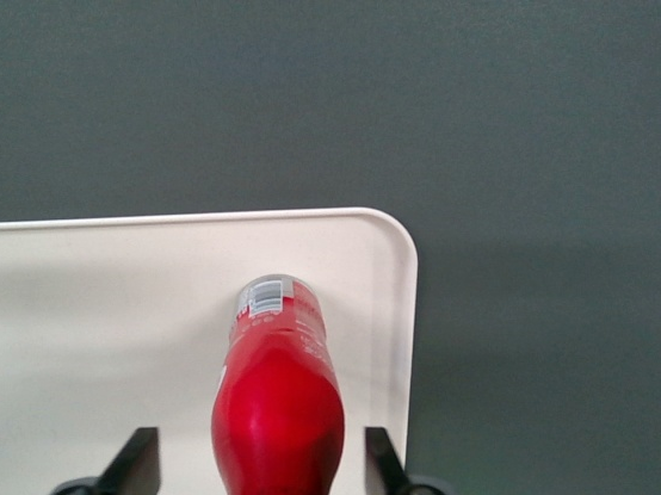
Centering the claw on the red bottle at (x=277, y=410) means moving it 0.008 metres right and 0.017 metres up.
